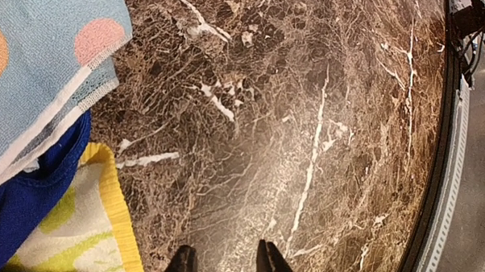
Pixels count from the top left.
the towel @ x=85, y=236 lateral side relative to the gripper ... left
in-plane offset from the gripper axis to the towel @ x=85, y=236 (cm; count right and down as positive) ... (-9.6, 5.9)
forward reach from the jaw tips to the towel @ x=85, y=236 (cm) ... 4.8
